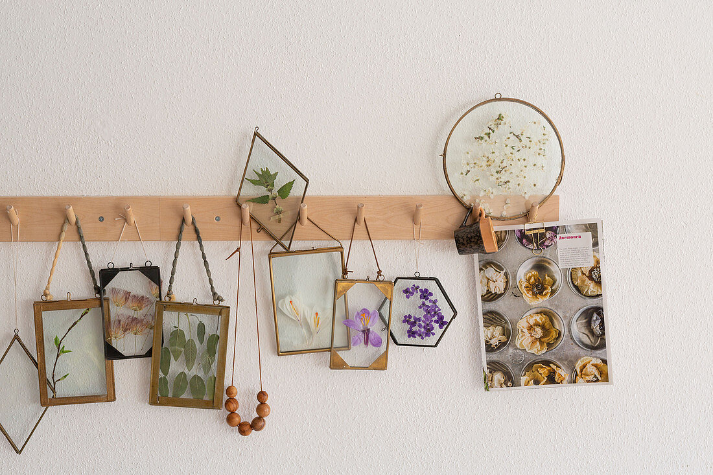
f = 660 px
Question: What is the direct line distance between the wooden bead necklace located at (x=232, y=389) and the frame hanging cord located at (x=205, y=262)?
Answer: Around 8.7 inches.

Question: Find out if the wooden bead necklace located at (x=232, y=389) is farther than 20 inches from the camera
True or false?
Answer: True.

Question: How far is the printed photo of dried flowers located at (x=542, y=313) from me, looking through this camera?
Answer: Around 46.1 inches.

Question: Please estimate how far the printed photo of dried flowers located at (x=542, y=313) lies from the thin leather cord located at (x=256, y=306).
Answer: Around 19.9 inches.

